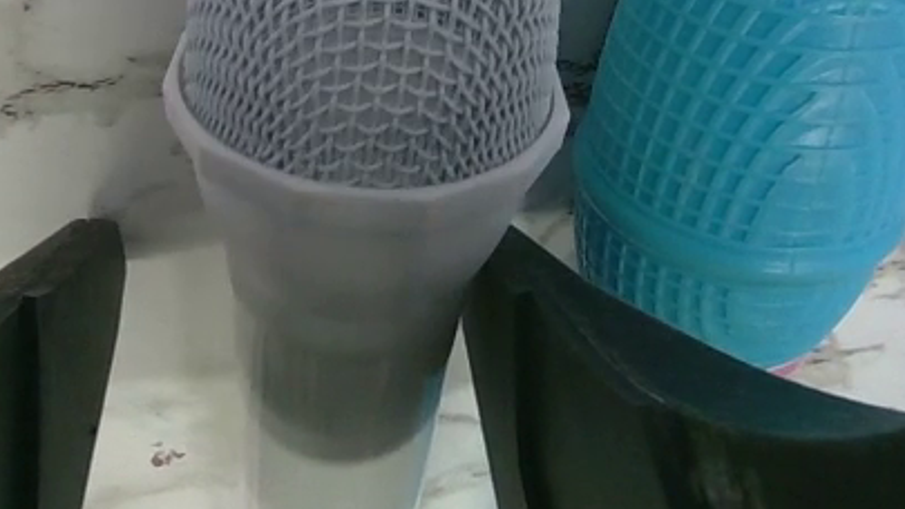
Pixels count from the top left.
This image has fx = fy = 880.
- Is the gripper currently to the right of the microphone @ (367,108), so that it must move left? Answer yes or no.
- No.
